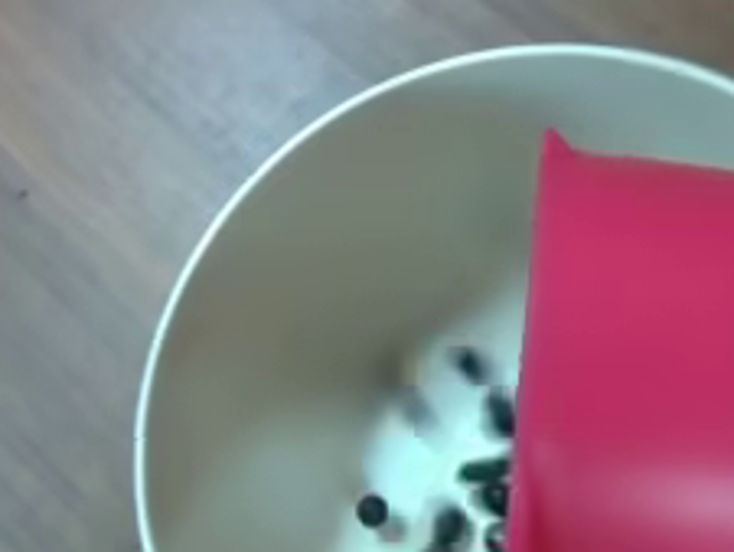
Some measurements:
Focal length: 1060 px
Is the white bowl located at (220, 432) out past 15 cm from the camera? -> yep
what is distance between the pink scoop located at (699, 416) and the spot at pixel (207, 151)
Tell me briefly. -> Close to 26.5 cm.
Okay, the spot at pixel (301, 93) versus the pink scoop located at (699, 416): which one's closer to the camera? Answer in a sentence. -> It's the pink scoop located at (699, 416).
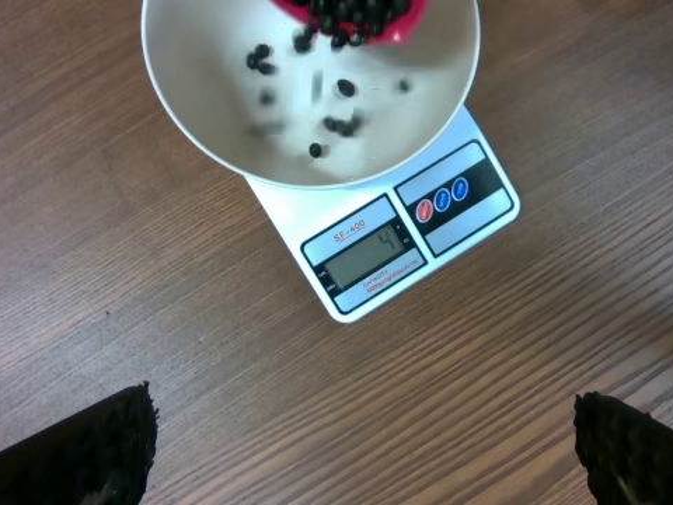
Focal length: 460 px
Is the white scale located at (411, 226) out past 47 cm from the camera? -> nope
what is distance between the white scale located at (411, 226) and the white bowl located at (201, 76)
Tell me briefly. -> Close to 15.7 cm.
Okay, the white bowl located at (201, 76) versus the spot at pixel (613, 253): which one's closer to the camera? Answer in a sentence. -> It's the white bowl located at (201, 76).
